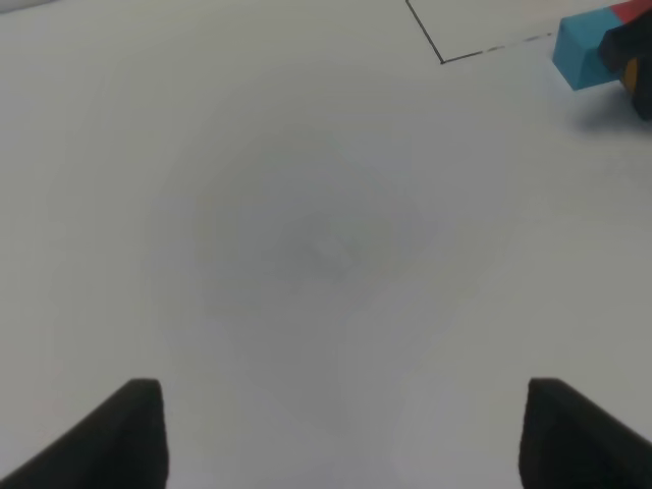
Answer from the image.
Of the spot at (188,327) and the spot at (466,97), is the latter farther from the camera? Yes.
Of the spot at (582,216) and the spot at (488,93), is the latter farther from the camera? Yes.
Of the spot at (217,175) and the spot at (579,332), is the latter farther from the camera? No.
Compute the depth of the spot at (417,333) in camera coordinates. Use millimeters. 340
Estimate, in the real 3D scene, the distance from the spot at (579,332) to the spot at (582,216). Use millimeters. 82
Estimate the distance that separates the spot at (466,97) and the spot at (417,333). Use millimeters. 199
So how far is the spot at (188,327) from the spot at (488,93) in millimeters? 270
